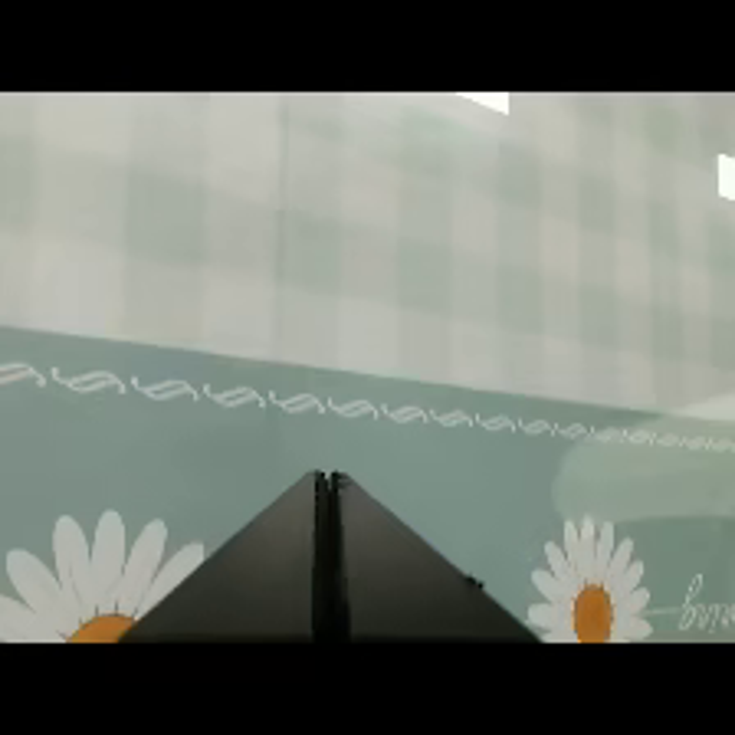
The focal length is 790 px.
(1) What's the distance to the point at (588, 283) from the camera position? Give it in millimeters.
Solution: 534 mm
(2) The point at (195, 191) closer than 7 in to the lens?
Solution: nope
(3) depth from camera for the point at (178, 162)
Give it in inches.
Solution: 15 in
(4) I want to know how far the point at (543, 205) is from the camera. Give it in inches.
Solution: 20 in
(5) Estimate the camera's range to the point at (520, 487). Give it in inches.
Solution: 19 in
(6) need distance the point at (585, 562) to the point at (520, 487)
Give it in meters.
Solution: 0.07 m
